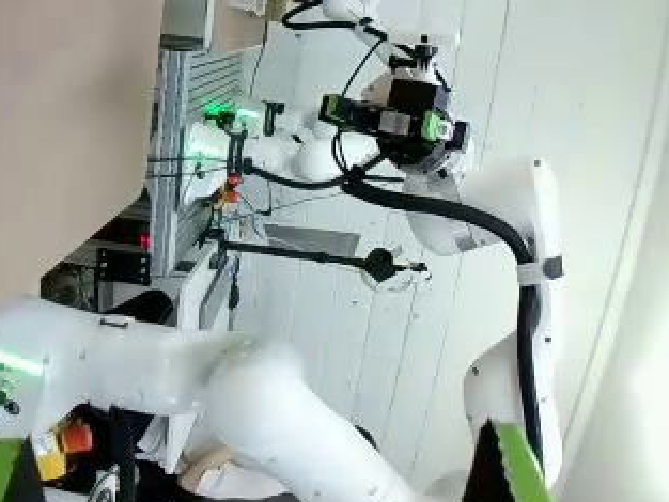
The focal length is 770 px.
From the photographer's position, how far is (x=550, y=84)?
334.9 cm

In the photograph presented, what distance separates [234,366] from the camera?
2.928 feet

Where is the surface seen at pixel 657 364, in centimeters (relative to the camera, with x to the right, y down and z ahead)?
(134.0, 45.8, 298.3)

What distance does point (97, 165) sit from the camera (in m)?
0.83

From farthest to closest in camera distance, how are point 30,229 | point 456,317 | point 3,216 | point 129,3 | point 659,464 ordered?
point 456,317 → point 659,464 → point 129,3 → point 30,229 → point 3,216

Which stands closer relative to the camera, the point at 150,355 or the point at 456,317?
the point at 150,355

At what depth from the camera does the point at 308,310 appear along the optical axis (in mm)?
3749

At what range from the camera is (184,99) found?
86.17 inches

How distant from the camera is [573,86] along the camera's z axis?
10.963ft

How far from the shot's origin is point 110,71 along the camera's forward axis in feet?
2.67

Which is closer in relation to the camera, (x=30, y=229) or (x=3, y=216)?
(x=3, y=216)

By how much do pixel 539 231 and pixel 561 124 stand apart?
2.73 m

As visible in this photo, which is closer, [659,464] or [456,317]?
[659,464]

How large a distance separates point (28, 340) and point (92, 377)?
9.0 centimetres

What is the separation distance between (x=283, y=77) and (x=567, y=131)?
1.32 meters

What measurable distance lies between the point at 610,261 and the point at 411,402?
1.20 metres

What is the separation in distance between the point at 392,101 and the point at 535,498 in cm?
67.4

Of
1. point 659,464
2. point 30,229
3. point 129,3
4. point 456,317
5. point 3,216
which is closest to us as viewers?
point 3,216

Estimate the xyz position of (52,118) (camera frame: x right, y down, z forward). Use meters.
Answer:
(-0.254, -0.122, 0.659)

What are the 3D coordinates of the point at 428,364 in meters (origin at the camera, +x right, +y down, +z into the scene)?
(0.468, 0.553, 3.745)

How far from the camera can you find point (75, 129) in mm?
735

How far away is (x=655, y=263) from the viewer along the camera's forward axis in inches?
125.14

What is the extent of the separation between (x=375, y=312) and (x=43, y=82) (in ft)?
10.34
